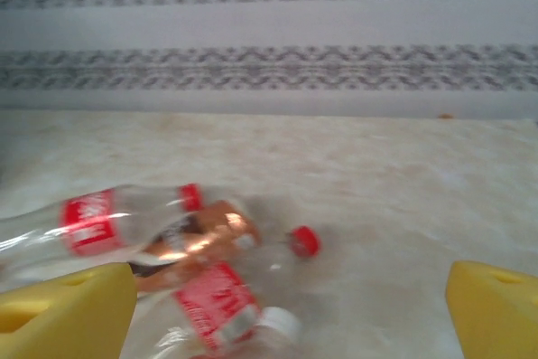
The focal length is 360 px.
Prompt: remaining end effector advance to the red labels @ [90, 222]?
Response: 20.4 cm ahead.

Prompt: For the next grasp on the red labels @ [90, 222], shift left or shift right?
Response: The answer is left.

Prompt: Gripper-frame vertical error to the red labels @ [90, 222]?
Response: The gripper should go 14.0 cm down.

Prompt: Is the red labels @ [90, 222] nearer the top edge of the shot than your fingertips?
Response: Yes.

